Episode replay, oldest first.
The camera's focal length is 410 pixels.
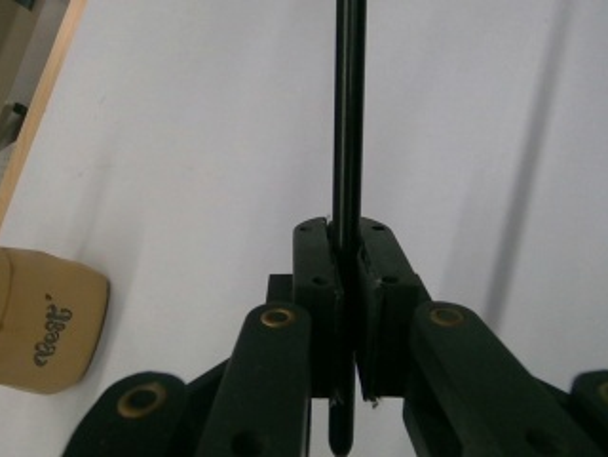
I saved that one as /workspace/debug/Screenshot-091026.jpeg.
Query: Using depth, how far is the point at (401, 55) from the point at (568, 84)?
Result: roughly 6.9 centimetres
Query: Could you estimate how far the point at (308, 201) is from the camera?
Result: roughly 19.4 centimetres
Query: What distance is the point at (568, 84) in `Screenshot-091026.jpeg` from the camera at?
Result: roughly 14.8 centimetres
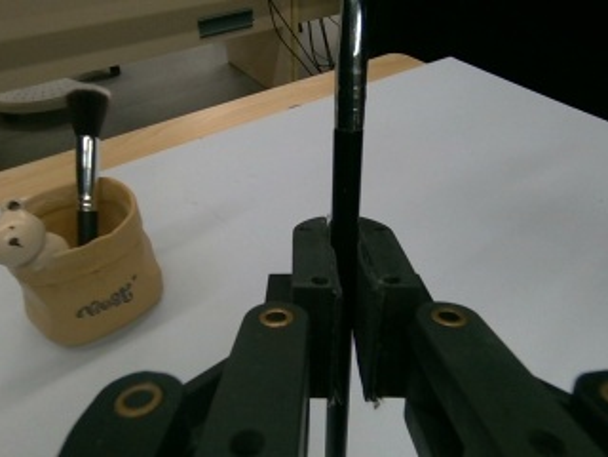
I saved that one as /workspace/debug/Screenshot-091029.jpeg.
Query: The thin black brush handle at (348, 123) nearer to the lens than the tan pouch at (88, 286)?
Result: yes
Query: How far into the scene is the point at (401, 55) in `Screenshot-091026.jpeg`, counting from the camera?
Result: roughly 18.7 centimetres
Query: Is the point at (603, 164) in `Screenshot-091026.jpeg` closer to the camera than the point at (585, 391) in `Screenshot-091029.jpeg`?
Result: no
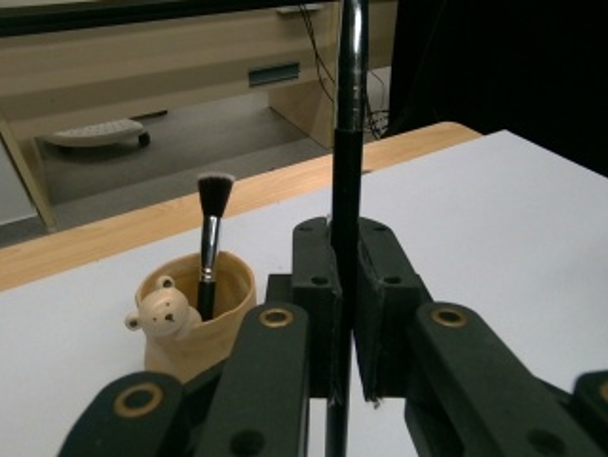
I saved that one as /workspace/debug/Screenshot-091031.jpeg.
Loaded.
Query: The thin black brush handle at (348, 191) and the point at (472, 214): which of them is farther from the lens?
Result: the point at (472, 214)
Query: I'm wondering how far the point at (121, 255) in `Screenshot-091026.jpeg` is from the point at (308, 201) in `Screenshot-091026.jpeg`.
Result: roughly 14.0 centimetres
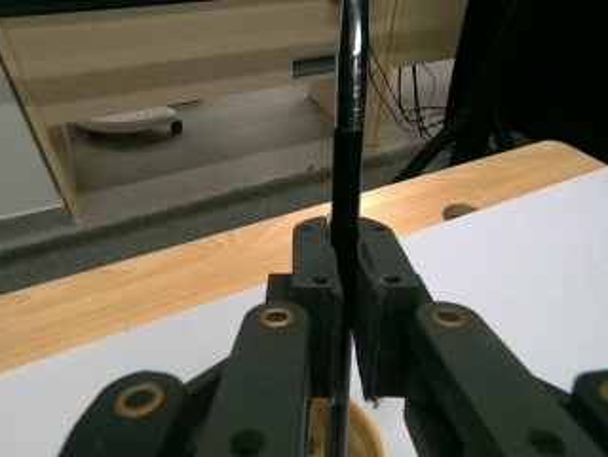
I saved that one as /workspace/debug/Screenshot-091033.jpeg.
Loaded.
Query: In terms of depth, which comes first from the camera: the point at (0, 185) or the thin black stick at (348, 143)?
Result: the thin black stick at (348, 143)
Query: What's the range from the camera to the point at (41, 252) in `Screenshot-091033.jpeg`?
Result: roughly 121.8 centimetres
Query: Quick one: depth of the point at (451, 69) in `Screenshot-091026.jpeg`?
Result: roughly 17.2 centimetres
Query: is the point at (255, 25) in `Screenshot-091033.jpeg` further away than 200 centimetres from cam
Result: no
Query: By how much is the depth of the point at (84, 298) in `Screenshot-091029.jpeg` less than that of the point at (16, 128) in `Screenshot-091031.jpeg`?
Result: 96.5 centimetres
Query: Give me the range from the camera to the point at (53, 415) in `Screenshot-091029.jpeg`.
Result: roughly 22.8 centimetres
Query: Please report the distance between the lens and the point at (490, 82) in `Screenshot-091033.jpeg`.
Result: roughly 130.7 centimetres
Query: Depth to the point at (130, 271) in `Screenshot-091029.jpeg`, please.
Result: roughly 24.7 centimetres
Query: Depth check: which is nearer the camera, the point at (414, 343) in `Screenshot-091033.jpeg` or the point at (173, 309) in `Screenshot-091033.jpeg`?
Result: the point at (414, 343) in `Screenshot-091033.jpeg`
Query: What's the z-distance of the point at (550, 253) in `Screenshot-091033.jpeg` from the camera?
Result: roughly 37.2 centimetres
